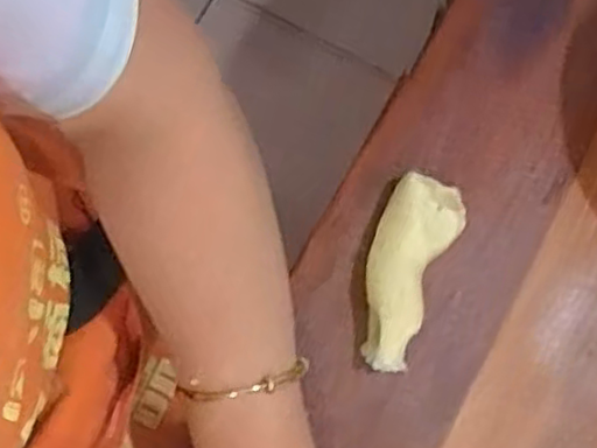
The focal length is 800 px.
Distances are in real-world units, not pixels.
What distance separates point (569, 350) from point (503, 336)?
40mm

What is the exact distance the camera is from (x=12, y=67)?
10.35 inches

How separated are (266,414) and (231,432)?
1.9 cm

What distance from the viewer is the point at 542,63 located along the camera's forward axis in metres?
0.484

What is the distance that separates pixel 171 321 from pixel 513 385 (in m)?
0.213

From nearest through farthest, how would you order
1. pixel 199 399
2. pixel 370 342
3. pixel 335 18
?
pixel 199 399, pixel 370 342, pixel 335 18

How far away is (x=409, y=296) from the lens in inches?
17.14

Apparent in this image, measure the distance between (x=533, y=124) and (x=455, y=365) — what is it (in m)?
0.150

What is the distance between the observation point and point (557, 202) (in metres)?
0.480

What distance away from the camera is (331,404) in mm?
458

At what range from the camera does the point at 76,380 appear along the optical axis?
412mm

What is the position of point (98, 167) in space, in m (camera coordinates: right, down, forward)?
(-0.086, -0.024, 0.345)

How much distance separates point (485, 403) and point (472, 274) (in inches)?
2.91

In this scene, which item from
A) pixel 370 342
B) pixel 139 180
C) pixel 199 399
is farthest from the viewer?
pixel 370 342

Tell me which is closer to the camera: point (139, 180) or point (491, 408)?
point (139, 180)

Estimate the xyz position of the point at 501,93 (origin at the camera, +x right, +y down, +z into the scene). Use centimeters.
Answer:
(12.2, -7.8, 48.6)

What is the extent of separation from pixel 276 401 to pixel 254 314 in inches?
2.20

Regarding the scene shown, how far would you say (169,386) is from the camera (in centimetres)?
48.1

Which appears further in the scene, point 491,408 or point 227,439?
point 491,408

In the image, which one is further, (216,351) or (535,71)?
(535,71)

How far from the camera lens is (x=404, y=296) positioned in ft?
1.429

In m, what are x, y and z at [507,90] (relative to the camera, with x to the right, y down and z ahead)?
(0.126, -0.080, 0.486)

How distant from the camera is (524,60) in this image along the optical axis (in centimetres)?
48.7
